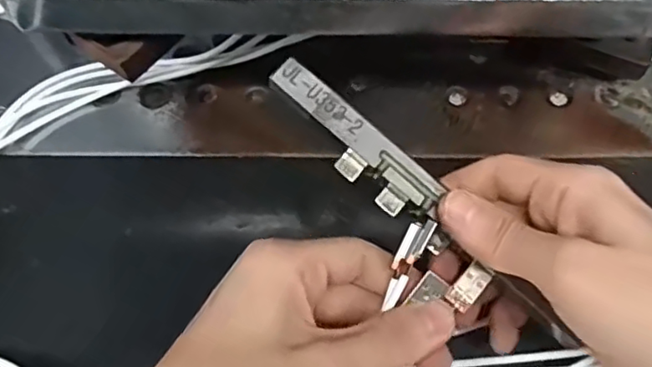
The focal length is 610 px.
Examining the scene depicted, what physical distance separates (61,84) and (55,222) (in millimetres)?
85

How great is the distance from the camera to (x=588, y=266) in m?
0.213

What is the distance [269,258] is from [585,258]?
0.387 ft

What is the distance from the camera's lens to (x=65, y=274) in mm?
341

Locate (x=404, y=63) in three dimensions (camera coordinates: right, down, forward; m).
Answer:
(0.050, -0.074, 0.369)

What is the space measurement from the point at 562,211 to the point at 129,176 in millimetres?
240

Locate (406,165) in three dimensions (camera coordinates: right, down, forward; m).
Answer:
(0.037, -0.009, 0.269)

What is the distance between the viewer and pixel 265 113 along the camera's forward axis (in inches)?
14.41

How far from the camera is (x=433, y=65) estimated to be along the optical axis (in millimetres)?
367

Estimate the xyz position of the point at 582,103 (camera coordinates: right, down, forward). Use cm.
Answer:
(15.3, -4.8, 35.1)

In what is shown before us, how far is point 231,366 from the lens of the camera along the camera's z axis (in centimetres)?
21.5

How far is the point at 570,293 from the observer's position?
8.50 inches

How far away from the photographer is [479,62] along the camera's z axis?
1.202ft

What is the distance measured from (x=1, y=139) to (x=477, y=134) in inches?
10.60

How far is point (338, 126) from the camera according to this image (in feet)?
0.877

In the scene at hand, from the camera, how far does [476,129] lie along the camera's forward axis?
345mm
